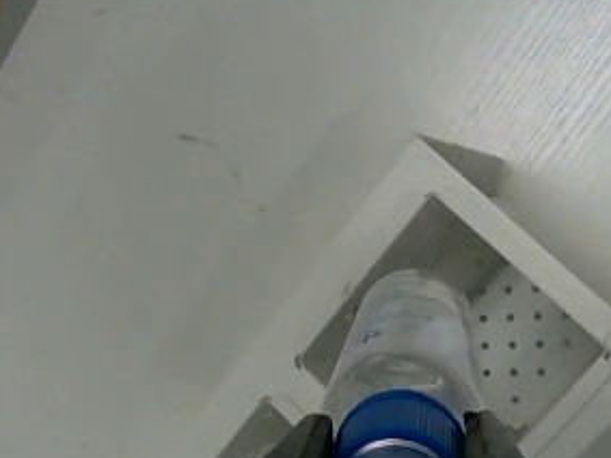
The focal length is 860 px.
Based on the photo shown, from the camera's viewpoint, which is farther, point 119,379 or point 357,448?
point 119,379

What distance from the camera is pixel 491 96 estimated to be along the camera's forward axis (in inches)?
15.43

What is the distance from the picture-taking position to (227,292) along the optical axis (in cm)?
45.0

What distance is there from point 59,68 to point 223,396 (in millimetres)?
256

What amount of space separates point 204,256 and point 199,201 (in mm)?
28

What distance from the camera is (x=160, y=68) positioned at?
0.46 m

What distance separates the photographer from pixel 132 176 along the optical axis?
473 mm

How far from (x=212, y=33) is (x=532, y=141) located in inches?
6.76

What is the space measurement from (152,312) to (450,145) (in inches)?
8.87

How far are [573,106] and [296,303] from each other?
169mm

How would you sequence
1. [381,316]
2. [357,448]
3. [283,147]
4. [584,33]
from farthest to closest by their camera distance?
[283,147]
[584,33]
[381,316]
[357,448]

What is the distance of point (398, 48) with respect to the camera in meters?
0.41

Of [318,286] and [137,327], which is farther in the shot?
[137,327]

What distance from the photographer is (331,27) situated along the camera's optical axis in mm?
424

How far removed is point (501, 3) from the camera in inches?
15.33

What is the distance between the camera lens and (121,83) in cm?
47.4

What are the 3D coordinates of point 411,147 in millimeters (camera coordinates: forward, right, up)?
(276, 34, 26)

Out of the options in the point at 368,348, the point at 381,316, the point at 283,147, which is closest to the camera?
the point at 368,348

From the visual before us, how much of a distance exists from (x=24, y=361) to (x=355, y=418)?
0.41 metres

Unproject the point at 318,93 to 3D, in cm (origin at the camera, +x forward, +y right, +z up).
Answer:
(42.8, 0.7, 6.5)

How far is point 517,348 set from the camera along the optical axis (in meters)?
0.36

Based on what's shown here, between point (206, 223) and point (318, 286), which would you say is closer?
point (318, 286)

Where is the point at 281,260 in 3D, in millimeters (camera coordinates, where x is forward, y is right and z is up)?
(437, -11, -16)
